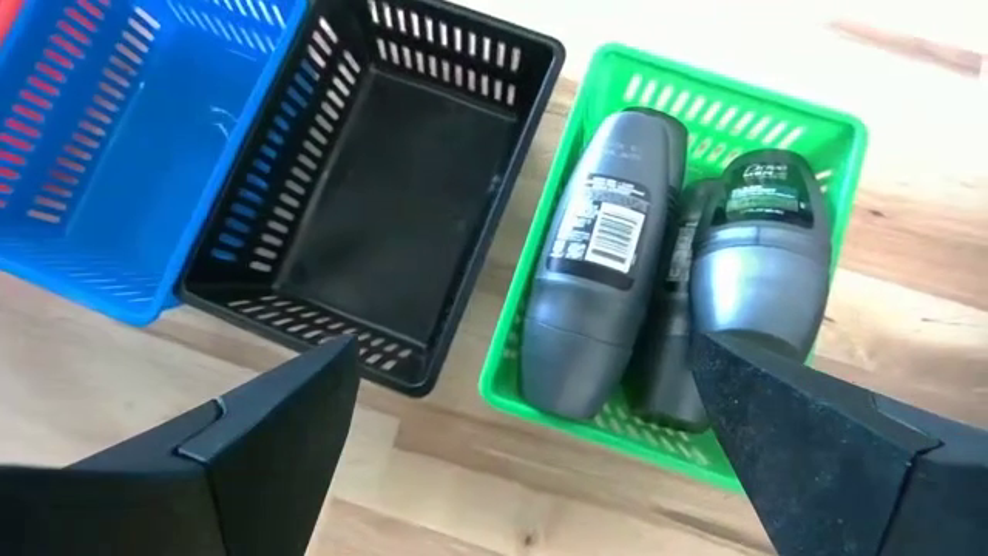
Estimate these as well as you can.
Operator: Sideways and up-down adjustment to point the claw at the green basket near (743, 118)?
1) 9.7 centimetres left, 4.5 centimetres up
2) 9.7 centimetres left, 4.5 centimetres down
3) 9.7 centimetres right, 4.5 centimetres up
4) 9.7 centimetres right, 4.5 centimetres down
Robot: 3
Operator: How far ahead, along the approach direction, is the black basket near (348, 232) from the gripper fingers?
1) 7.0 centimetres
2) 3.2 centimetres
3) 32.3 centimetres
4) 15.0 centimetres
Robot: 4
Operator: The green basket near (743, 118) — how far ahead of the fingertips along the approach axis?
1) 12.9 centimetres
2) 6.9 centimetres
Robot: 1
